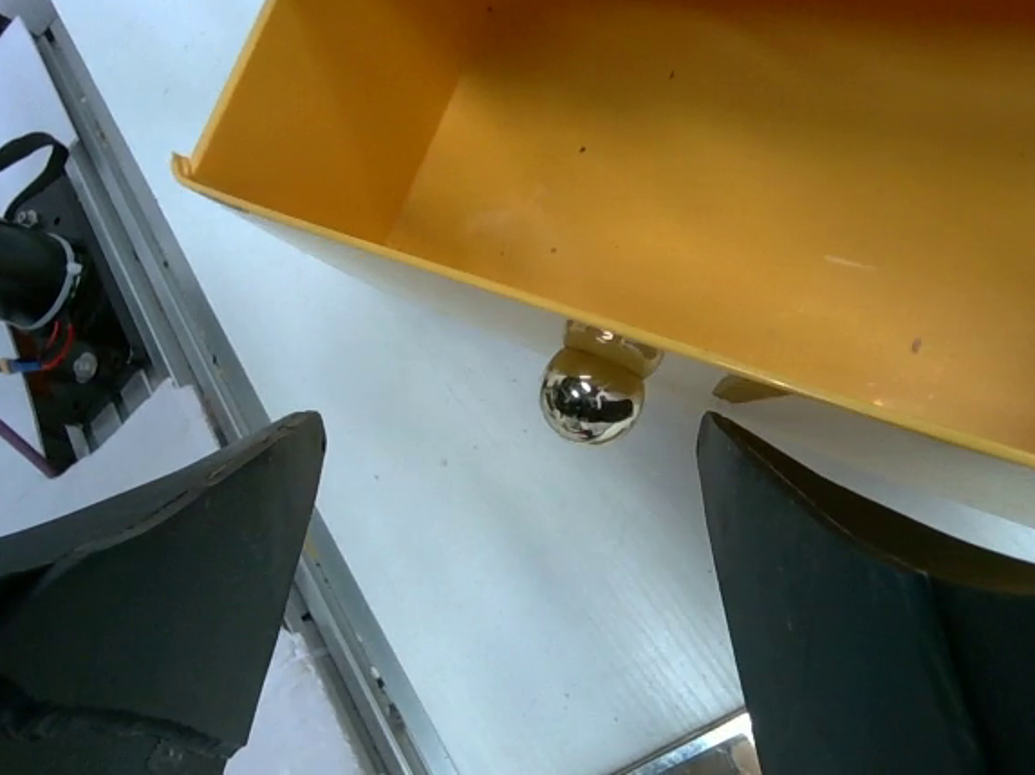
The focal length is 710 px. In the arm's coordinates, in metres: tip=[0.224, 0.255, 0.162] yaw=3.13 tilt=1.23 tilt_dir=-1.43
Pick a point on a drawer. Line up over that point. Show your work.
Drawer: pixel (797, 159)
Where the gripper would land: (674, 499)
Offset right in the picture ≈ 0.062 m
Offset up in the picture ≈ 0.074 m
Picture right, in the arm's axes = (cos(yaw), sin(yaw)) = (cos(3.13), sin(3.13)) = (-1.000, 0.012)
Picture up, in the arm's axes = (-sin(yaw), cos(yaw)) = (-0.012, -1.000)
Move = offset right × picture right + offset up × picture up = 0.062 × (-1.000, 0.012) + 0.074 × (-0.012, -1.000) = (-0.063, -0.073) m
Target = tip + move = (0.224, 0.255) + (-0.063, -0.073) = (0.161, 0.182) m
Length of the move = √((-0.063)² + (-0.073)²) = 0.096 m
Lined up already (within 0.02 m)? 0.096 ≥ 0.02, so no
